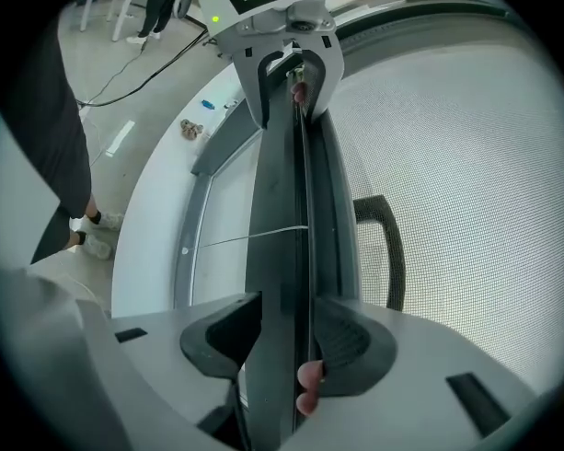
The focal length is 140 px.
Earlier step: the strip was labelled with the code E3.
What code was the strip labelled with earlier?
The strip was labelled E3.

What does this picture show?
It shows a wide-angle view from a gripper whose jaws are around a long dark strip on a white table, with another gripper at the far end and a mesh-covered object alongside.

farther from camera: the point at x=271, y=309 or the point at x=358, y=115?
The point at x=358, y=115 is further.

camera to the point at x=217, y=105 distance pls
74.9 centimeters, roughly.

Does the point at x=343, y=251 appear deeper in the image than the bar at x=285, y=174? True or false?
False.

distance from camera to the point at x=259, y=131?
It's 45.7 centimeters away.

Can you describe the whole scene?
Two pale grippers with dark jaws are at opposite ends of a long dark frame or strip, with fingertips visible near each one. A large light mesh surface is on the right, and a white table edge with a few small items is on the left. A person in dark clothing and light shoes stands on the pale floor beside the table, and another person's legs can be seen farther back.

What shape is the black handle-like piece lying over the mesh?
It is a curved, hook-like shape.

